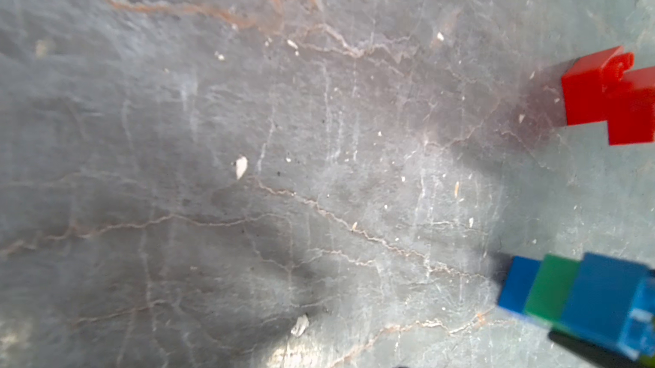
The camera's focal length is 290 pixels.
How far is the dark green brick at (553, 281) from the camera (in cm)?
14.7
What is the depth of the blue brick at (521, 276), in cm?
16.6
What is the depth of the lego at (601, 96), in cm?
17.1
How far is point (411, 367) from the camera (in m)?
0.14
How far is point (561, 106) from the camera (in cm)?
18.6
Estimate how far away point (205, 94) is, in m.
0.09
